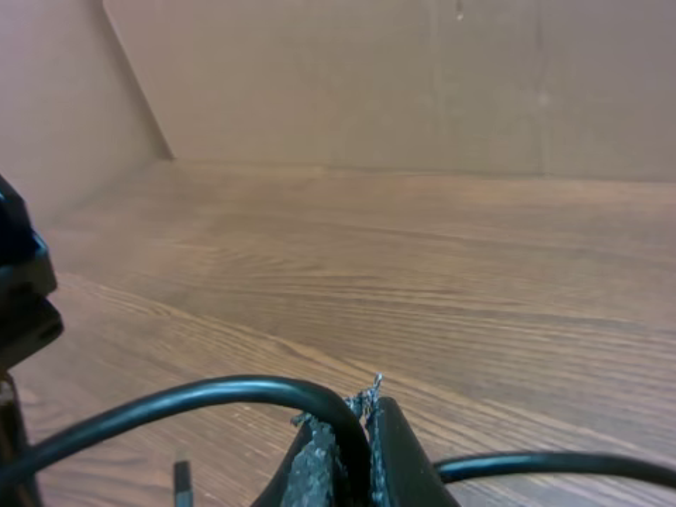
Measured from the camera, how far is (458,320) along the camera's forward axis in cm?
45.3

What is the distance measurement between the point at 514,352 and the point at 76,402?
45.8 cm

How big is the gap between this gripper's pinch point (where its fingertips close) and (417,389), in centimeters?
32.6

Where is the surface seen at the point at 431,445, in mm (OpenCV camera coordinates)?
(75, 152, 357)

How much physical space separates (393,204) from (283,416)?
1.162 feet

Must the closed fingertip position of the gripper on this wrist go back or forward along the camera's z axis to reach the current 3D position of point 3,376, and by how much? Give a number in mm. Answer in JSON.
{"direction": "forward", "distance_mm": 49}

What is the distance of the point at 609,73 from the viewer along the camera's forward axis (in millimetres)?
508

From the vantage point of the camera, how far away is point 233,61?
2.653 ft

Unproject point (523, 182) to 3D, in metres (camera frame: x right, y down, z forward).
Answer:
(0.261, -0.100, 0.623)

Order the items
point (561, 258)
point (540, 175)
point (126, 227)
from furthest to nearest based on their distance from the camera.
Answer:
point (126, 227), point (540, 175), point (561, 258)

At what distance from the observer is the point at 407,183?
70.5 cm

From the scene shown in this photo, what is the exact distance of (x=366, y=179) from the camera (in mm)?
749

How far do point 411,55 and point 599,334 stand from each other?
439 millimetres

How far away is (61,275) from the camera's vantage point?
0.761 m

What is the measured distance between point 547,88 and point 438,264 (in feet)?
0.867

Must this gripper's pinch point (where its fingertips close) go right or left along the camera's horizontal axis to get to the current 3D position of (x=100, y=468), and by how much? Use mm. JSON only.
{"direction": "left", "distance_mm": 221}

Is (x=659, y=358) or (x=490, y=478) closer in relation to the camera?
(x=490, y=478)

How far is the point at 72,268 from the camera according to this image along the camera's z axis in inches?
30.27

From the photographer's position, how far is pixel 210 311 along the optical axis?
57.4 cm

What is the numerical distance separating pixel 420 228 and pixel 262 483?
0.356 metres

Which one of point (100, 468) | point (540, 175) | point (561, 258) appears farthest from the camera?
point (540, 175)

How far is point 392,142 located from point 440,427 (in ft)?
1.577

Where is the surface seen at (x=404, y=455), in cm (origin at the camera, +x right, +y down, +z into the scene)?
(1.0, 2.9, 6.6)

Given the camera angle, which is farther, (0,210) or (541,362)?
(541,362)

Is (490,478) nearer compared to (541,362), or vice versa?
(490,478)

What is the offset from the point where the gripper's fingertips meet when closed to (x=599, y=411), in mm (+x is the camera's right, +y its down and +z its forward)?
(196, 88, 243)

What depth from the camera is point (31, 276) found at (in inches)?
5.73
